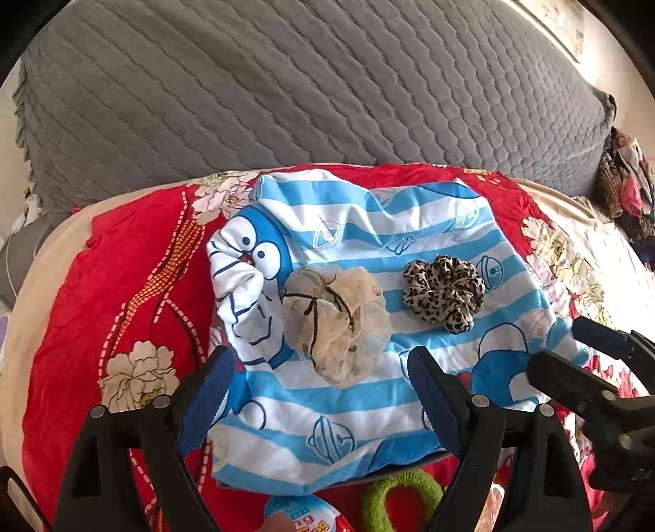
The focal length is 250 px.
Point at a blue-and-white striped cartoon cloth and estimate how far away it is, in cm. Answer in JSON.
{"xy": [287, 433], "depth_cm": 14.8}
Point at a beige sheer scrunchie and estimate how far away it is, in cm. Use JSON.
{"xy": [337, 322], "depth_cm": 16.2}
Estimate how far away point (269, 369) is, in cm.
17.9
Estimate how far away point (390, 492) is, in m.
0.126
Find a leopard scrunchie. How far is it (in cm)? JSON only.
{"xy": [444, 290], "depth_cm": 18.8}
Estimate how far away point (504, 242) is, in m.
0.225
